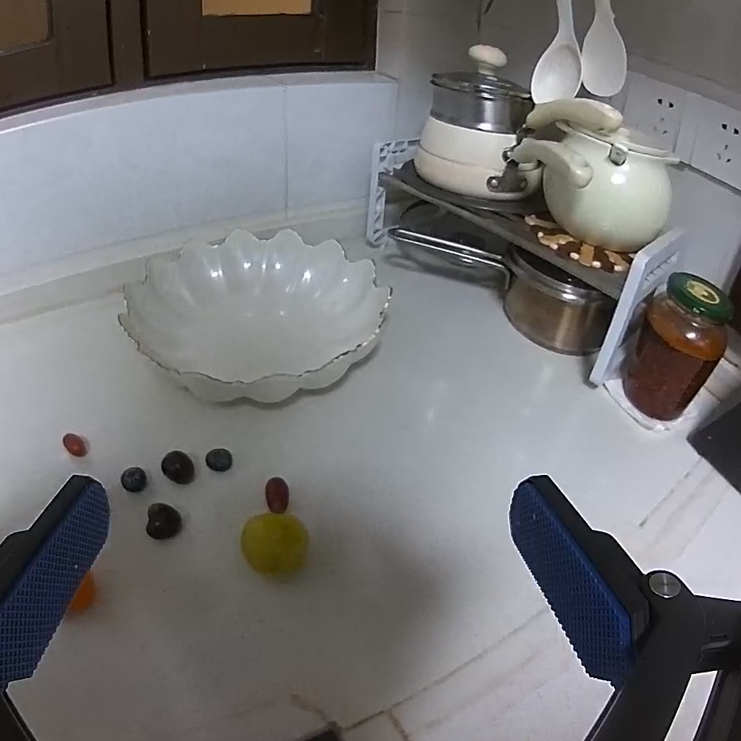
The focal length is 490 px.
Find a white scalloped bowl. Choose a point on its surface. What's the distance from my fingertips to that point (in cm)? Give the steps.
Where the fingertips would meet: at (314, 467), depth ≈ 12.9 cm
White scalloped bowl: at (243, 318), depth ≈ 56.9 cm
Forward = object depth − fingertip depth = 56.9 − 12.9 = 44.0 cm
Right of the fingertips ≈ -7.9 cm
Down from the fingertips ≈ -5.2 cm
Total distance = √(forward² + right² + down²) = √(44.0² + (-7.9)² + (-5.2)²) = 45.0 cm
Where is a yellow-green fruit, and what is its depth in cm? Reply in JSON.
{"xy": [273, 541], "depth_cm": 30.5}
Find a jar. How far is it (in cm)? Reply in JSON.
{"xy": [681, 343], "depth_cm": 37.9}
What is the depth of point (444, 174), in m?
0.566
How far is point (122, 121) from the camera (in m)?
0.525
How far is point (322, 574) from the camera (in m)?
0.324
